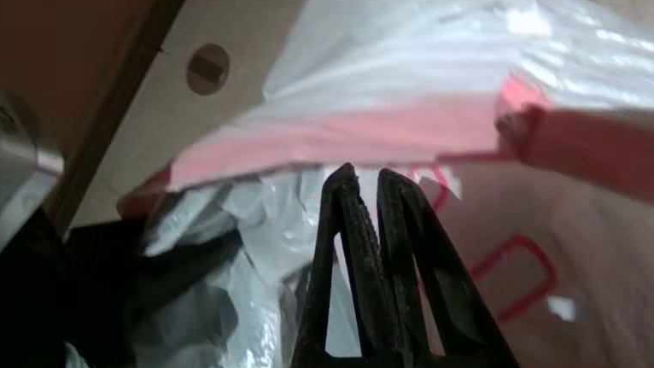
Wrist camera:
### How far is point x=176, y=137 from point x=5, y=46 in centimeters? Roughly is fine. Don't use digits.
Nineteen centimetres

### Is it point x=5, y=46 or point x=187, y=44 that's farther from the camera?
Point x=187, y=44

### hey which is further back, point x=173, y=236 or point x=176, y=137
Point x=176, y=137

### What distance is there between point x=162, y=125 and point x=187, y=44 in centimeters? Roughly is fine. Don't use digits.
Ten centimetres

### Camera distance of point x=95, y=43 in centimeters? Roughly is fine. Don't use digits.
Sixty-two centimetres

